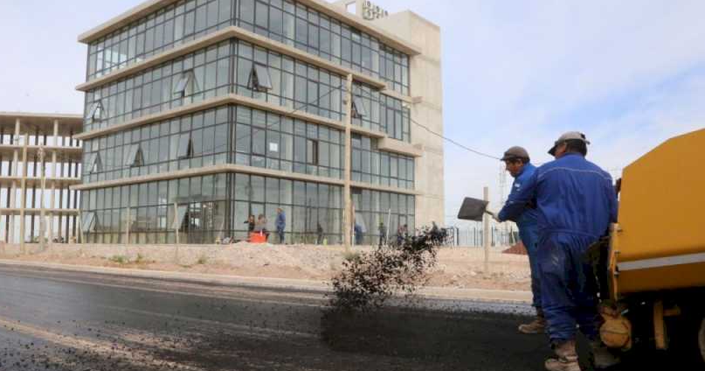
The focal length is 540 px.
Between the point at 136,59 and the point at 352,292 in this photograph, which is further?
the point at 136,59

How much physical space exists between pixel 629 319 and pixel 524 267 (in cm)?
1533

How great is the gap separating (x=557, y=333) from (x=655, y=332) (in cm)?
62

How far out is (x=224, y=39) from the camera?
31.1 meters

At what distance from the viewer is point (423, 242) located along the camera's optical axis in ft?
27.7

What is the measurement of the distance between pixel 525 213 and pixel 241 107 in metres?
26.4

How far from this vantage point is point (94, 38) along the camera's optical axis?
131 ft

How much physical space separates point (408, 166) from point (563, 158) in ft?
123

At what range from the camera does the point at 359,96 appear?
37999 millimetres

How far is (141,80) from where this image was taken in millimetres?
36232

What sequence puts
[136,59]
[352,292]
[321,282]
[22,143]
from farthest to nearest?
1. [22,143]
2. [136,59]
3. [321,282]
4. [352,292]

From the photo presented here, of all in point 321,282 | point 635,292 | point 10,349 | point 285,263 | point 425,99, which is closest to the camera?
point 635,292

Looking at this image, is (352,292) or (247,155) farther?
(247,155)

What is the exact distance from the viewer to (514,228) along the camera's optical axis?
41.2 meters

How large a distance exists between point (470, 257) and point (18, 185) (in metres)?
59.0

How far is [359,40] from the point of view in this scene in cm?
3913

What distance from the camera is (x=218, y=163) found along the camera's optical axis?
30.1 m

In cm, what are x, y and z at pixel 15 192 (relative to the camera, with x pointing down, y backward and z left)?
(89, -6381, 4071)

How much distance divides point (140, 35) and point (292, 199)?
16.2 metres

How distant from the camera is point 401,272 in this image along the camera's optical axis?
35.4 ft

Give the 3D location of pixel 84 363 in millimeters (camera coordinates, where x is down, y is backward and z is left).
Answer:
(1378, -4110, 2080)

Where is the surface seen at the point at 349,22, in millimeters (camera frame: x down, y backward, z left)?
(-11356, -38015, 262)

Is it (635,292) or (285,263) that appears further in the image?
(285,263)
